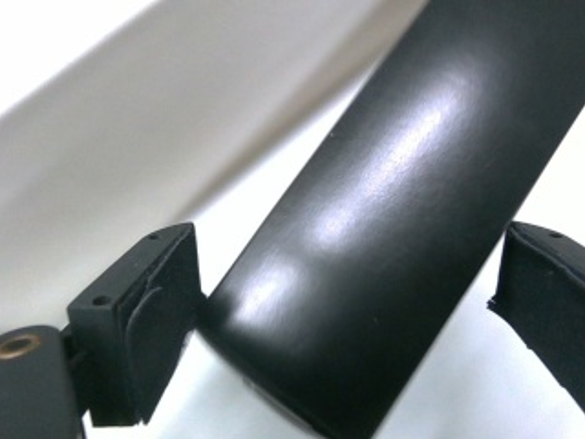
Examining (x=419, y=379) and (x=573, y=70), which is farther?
(x=419, y=379)

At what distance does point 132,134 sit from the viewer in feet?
0.36

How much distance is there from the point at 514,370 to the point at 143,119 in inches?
5.80

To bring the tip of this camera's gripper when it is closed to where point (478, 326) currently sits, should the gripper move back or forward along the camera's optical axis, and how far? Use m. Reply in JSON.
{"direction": "forward", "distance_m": 0.029}

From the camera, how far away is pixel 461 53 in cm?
10.2

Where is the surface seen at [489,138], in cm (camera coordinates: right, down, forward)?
(5.0, -2.1, 9.7)

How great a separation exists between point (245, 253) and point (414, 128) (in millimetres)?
53

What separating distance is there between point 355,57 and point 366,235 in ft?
0.30

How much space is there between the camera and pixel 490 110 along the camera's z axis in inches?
3.88

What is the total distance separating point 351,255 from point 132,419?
55 millimetres

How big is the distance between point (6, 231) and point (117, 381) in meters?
0.07

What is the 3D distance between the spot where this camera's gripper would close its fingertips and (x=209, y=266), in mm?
63

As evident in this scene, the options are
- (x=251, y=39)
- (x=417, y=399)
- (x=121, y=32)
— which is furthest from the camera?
(x=417, y=399)

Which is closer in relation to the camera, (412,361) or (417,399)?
(412,361)

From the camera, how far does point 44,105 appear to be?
87mm

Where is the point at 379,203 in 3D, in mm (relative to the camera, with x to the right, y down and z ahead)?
(21, -4, 97)

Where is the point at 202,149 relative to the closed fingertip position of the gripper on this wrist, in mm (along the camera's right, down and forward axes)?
(-46, -32, 25)

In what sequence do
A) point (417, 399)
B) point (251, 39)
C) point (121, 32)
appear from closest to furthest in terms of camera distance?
point (121, 32)
point (251, 39)
point (417, 399)

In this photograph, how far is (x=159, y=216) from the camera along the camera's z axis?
151 millimetres

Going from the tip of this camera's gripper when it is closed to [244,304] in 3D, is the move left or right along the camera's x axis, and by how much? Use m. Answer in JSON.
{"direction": "left", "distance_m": 0.026}

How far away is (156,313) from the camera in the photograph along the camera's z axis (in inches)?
2.92

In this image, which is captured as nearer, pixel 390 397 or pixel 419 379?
pixel 390 397

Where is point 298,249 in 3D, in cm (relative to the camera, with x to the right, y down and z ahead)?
(0.2, 0.7, 9.6)

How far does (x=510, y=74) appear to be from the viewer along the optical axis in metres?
0.10

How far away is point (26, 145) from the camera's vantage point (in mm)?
91

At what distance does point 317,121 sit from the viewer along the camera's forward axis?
0.16 m

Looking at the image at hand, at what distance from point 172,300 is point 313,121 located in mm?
103
